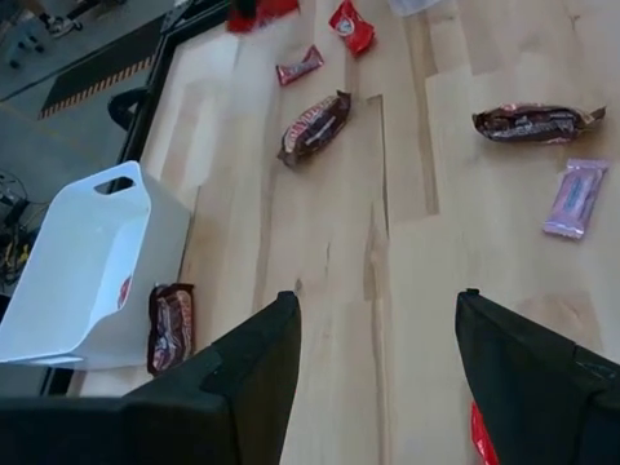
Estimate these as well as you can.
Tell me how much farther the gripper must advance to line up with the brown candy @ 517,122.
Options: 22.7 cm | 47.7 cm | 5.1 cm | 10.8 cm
22.7 cm
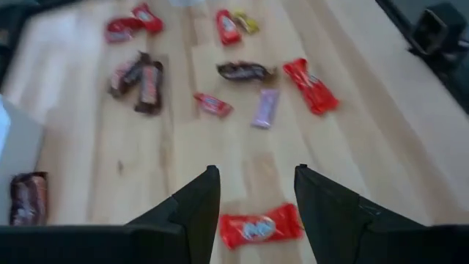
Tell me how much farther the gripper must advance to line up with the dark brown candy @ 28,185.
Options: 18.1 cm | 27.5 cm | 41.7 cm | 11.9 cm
18.1 cm
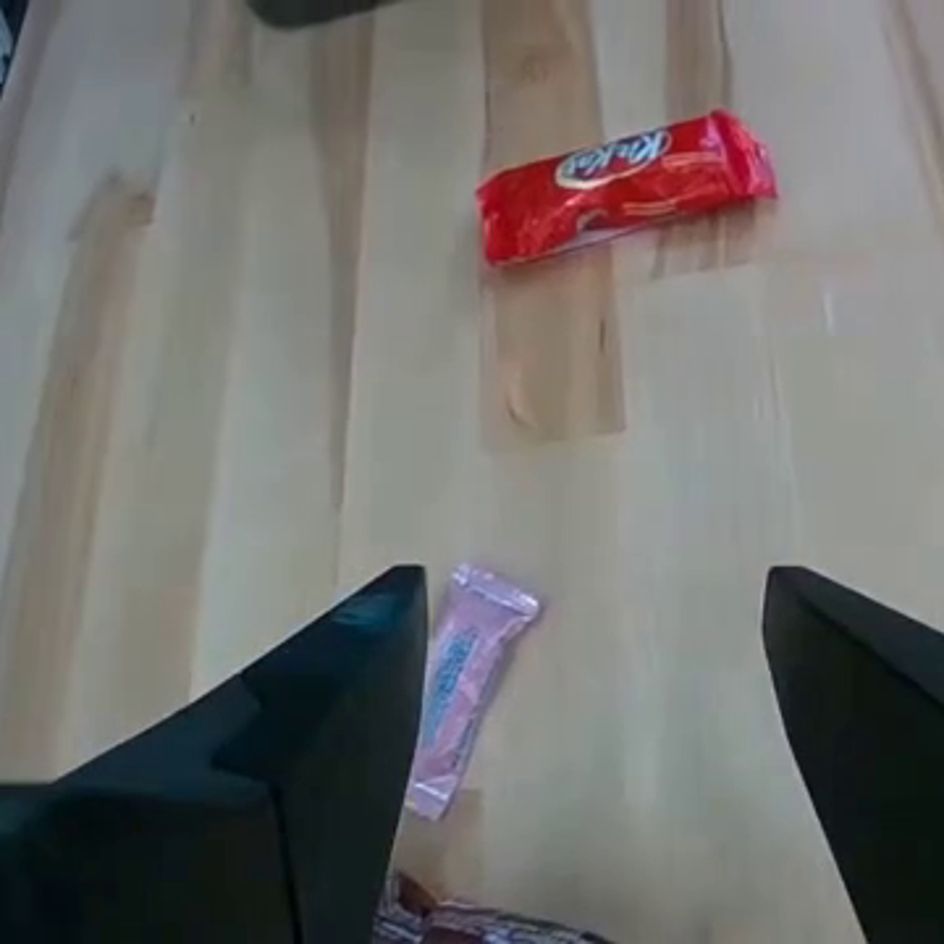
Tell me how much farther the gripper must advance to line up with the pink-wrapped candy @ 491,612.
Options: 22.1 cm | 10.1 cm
10.1 cm
